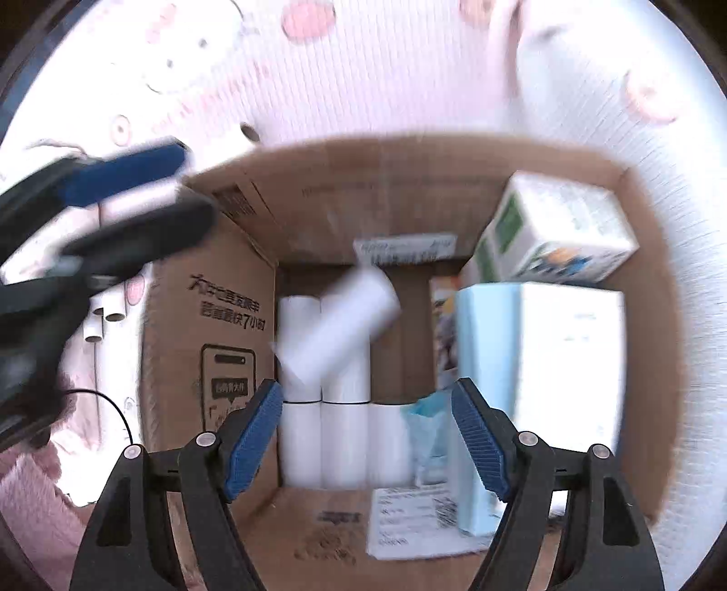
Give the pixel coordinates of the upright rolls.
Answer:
[327,445]

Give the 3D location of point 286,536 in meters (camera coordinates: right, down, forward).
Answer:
(-0.056, 0.171, 0.145)

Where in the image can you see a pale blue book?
(489, 364)

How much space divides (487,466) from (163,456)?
10.3 centimetres

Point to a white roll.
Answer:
(338,327)

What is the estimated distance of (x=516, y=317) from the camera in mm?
144

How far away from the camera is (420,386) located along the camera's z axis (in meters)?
0.237

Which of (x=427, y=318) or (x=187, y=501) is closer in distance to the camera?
(x=187, y=501)

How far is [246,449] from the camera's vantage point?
2.83 inches

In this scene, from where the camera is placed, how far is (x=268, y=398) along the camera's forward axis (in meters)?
0.094

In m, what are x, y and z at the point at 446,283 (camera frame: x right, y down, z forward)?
(0.073, -0.017, 0.238)

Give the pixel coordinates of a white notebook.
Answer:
(572, 354)

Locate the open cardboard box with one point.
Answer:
[209, 290]

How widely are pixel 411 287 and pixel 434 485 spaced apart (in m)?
0.186

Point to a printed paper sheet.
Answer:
[409, 518]

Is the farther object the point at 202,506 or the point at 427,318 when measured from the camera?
the point at 427,318

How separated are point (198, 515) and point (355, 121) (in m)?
0.259

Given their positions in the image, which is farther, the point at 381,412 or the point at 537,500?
the point at 381,412

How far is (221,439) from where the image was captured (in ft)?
0.231

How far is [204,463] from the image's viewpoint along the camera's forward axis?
0.059 metres

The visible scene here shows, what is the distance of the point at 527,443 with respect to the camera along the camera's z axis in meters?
0.066

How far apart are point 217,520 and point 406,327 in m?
0.218

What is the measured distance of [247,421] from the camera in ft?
0.261
